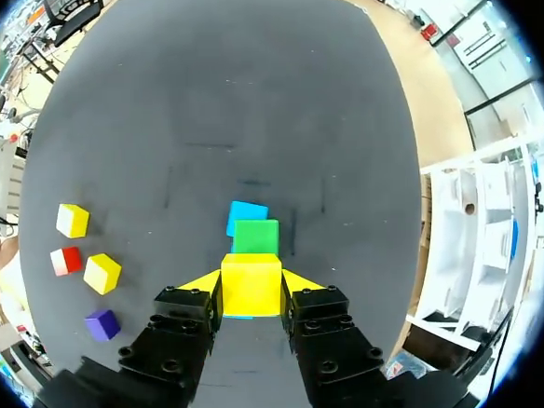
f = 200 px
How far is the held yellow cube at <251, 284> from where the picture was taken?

9.3 centimetres

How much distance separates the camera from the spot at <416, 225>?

23.3 centimetres

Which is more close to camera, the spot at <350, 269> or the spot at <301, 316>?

the spot at <301, 316>

